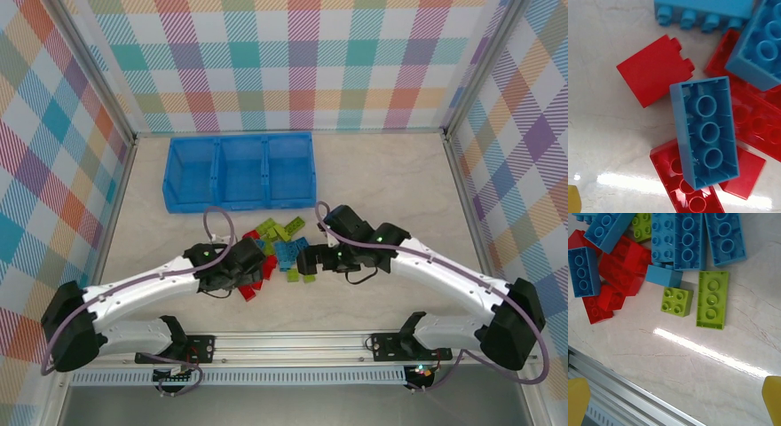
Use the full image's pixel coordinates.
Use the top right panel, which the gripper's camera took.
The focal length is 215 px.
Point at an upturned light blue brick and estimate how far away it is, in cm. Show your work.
Position in the image: (704, 133)
Endpoints: (677, 137), (733, 130)
Size in pixels = √((733 - 677)² + (137 - 130)²) = 56 px
Real size ≈ 3.4 cm
Depth = focal length × real size / size in pixels = 215 × 3.4 / 56 = 13.1 cm
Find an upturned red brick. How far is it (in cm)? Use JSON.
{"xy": [691, 199], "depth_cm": 15.4}
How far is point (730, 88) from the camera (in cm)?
15.1
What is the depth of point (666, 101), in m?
0.168
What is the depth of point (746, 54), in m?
0.130
